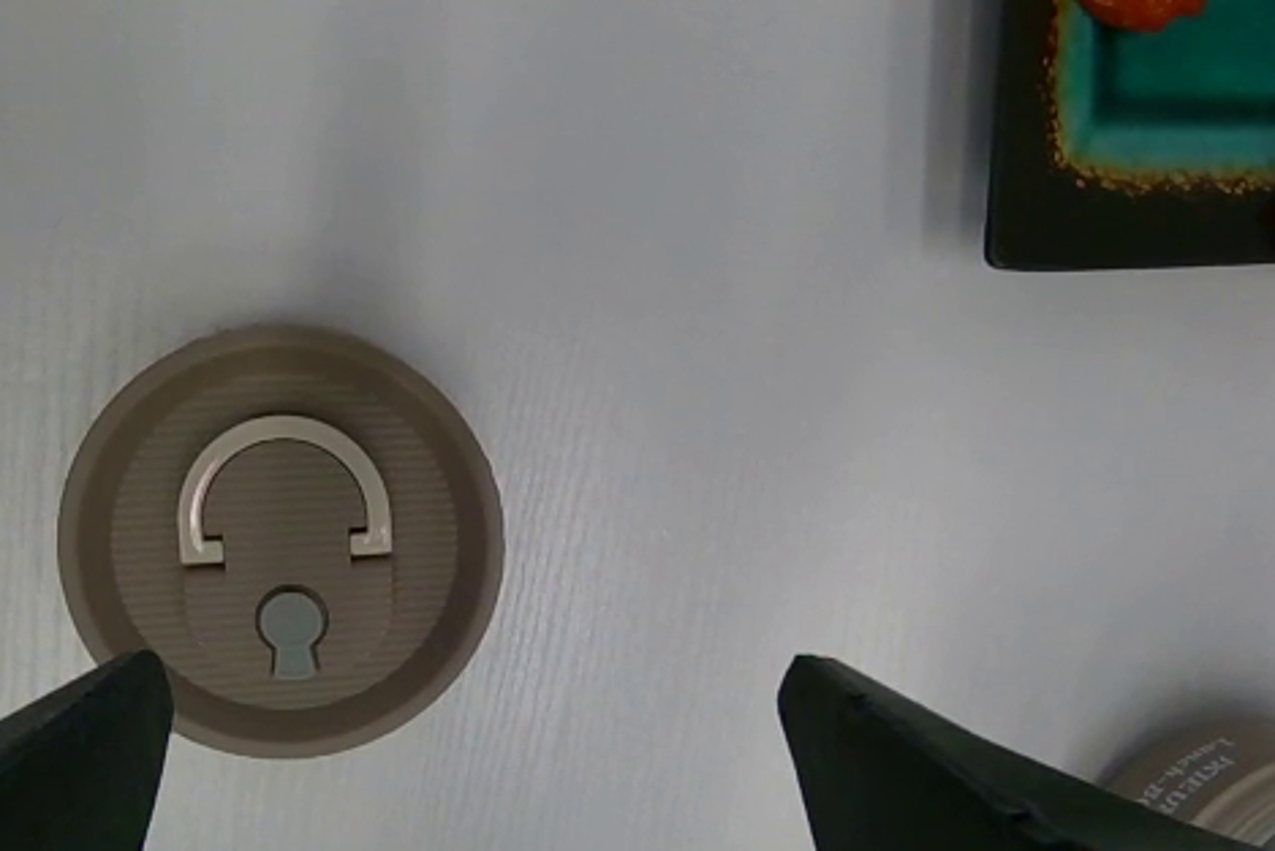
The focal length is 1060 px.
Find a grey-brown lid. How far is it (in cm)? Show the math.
Position in the image: (284, 490)
Opposite edges: (120, 391), (447, 686)
Size in the image = √((447 - 120)² + (686 - 391)²) = 440 px
Actual size ≈ 11.4 cm
Distance = focal length · actual size / size in the image = 1060 · 11.4 / 440 = 27.5 cm
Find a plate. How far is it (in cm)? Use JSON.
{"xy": [1148, 150], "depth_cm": 29.6}
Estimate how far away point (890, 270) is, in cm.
30.6
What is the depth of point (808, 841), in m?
0.34
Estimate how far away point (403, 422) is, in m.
0.28
